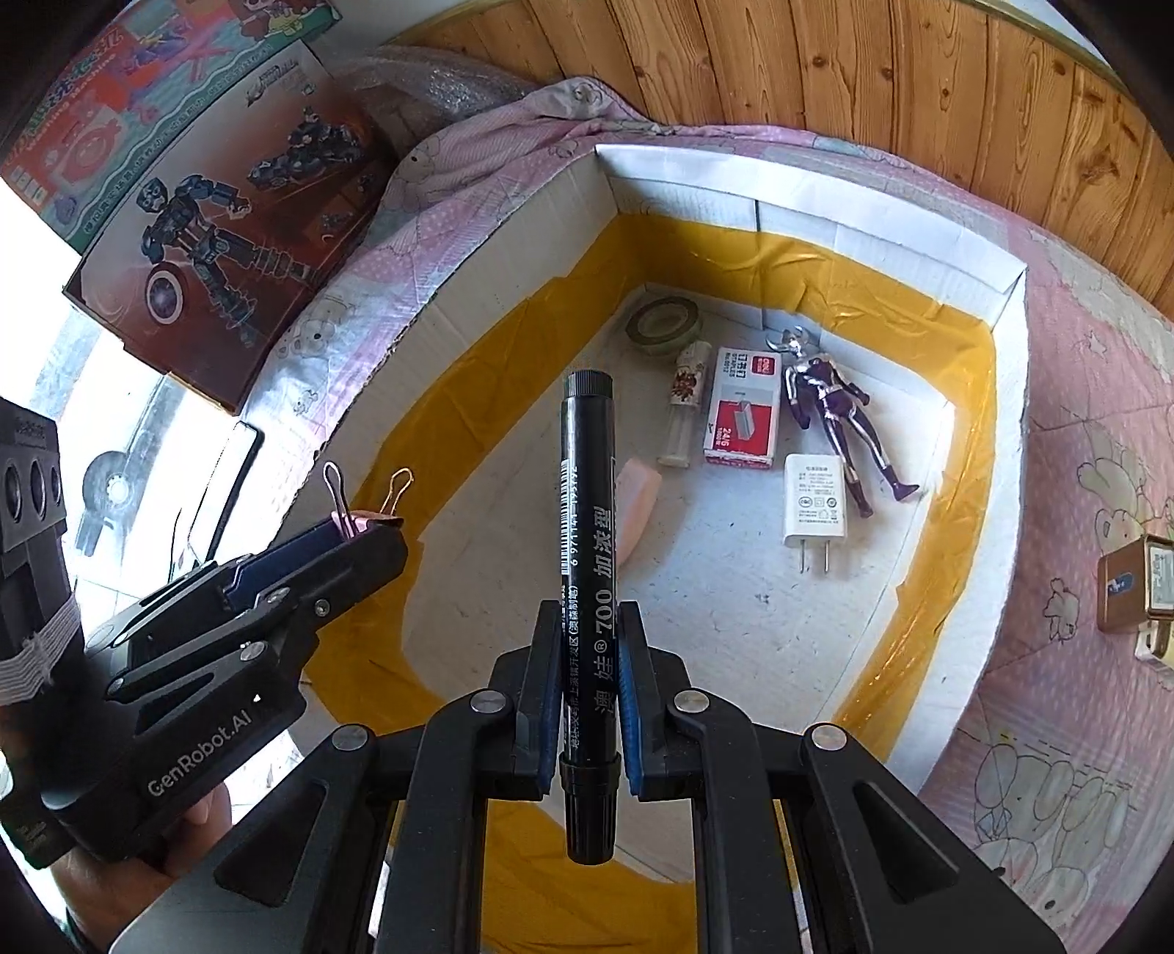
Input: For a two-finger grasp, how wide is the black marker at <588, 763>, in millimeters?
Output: I'd estimate 13 millimeters.
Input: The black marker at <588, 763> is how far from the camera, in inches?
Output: It's 3.9 inches away.
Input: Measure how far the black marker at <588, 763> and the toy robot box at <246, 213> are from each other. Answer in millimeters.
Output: It comes to 650 millimeters.
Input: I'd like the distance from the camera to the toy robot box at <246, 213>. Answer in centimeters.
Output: It's 35.7 centimeters away.
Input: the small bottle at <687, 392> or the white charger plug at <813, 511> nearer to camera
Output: That would be the white charger plug.
